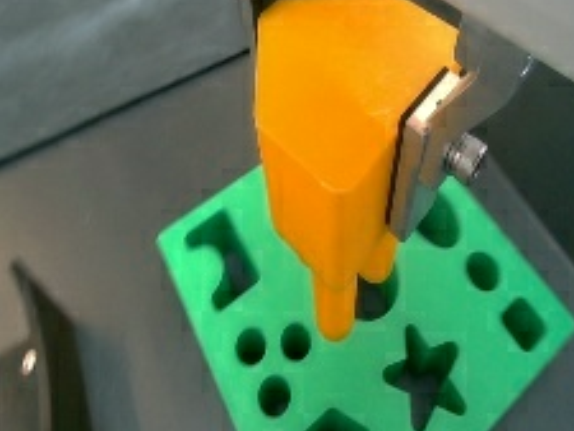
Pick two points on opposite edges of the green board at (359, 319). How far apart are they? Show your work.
Real size ≈ 22.9 cm
Edges: (235, 423), (486, 214)
Size in pixels = √((486 - 235)² + (423 - 214)²) = 327 px
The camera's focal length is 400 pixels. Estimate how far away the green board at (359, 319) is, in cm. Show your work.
Distance = focal length · real size / size in pixels = 400 · 22.9 / 327 = 28.0 cm
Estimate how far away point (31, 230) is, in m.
0.380
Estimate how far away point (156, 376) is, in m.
0.322
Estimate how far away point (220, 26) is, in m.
0.471
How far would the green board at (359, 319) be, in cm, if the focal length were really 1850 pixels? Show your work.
Distance = focal length · real size / size in pixels = 1850 · 22.9 / 327 = 129.6 cm
